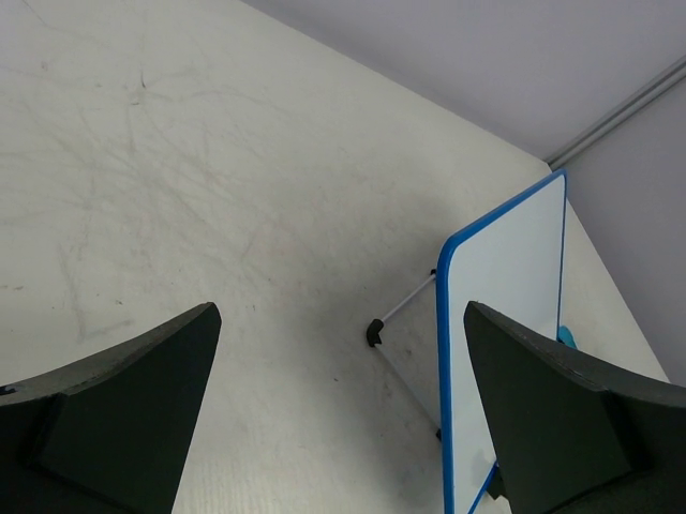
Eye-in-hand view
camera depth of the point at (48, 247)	25 centimeters.
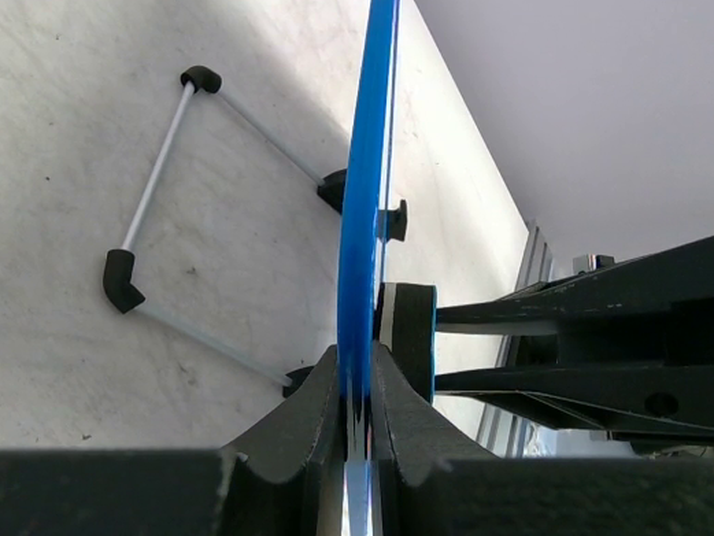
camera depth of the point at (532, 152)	80 centimeters.
